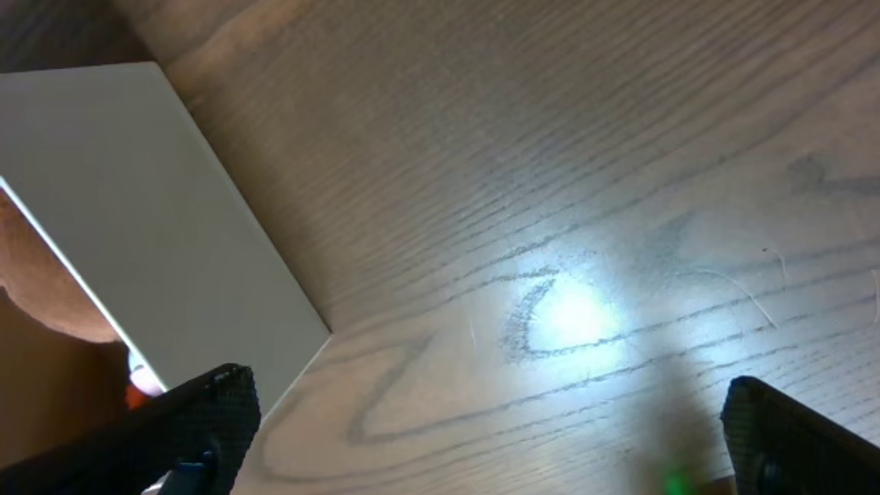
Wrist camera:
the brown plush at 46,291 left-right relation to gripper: Left.
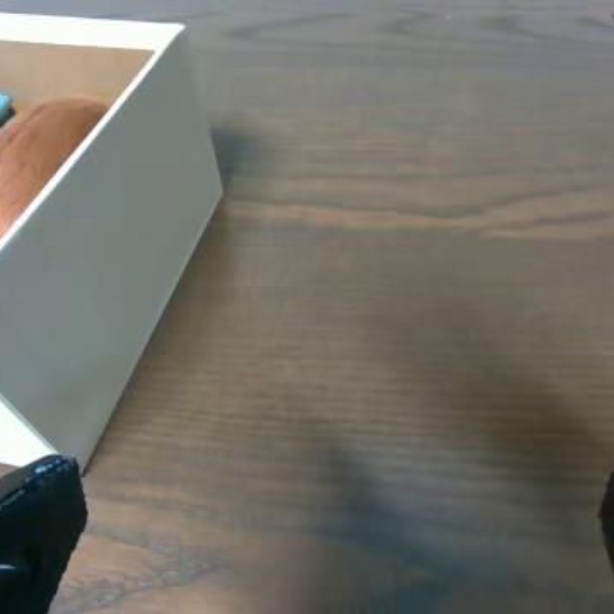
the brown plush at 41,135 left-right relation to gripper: Left.
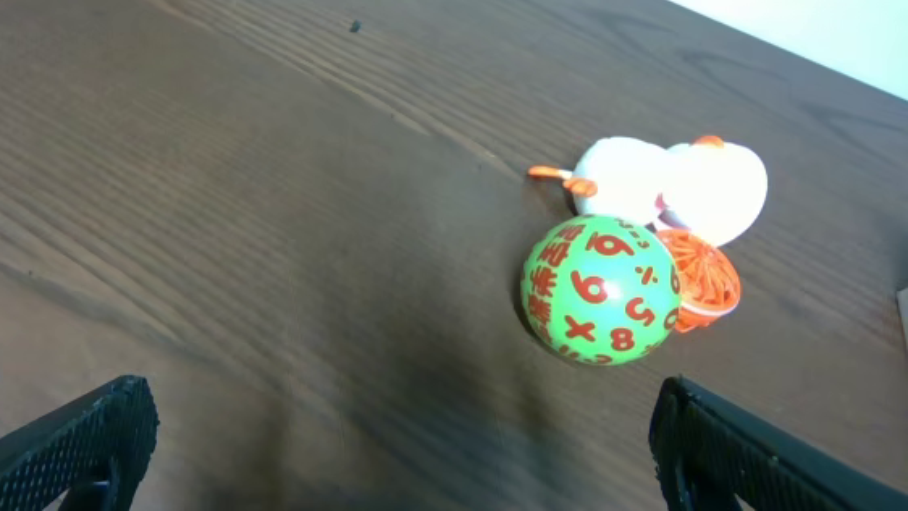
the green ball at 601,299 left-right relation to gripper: Right.
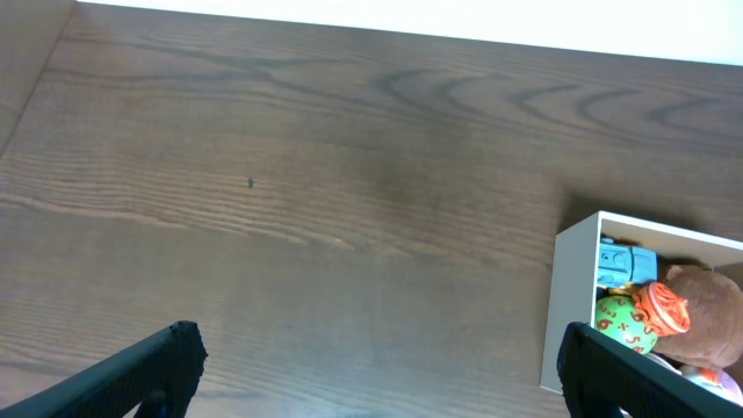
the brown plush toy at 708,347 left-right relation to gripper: Right.
